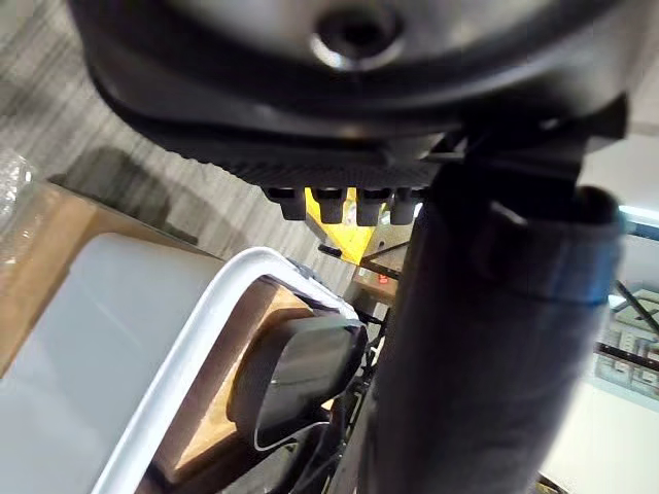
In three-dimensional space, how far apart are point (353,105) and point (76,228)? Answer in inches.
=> Straight-line distance, point (353,105) to point (76,228): 21.8in.
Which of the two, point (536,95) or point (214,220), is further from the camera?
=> From the camera's viewpoint, the farther of point (536,95) and point (214,220) is point (214,220).
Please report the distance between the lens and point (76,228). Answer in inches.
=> The camera is separated from point (76,228) by 17.4in.
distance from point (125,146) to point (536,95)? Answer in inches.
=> The real-world distance between point (125,146) and point (536,95) is approximately 31.4in.
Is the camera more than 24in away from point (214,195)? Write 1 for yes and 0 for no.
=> 1
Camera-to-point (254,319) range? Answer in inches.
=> Relative to the camera, point (254,319) sits at a depth of 12.9in.
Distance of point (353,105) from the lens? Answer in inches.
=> The depth of point (353,105) is 1.8in.
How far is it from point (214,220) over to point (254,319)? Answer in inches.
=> Point (214,220) and point (254,319) are 26.2in apart.
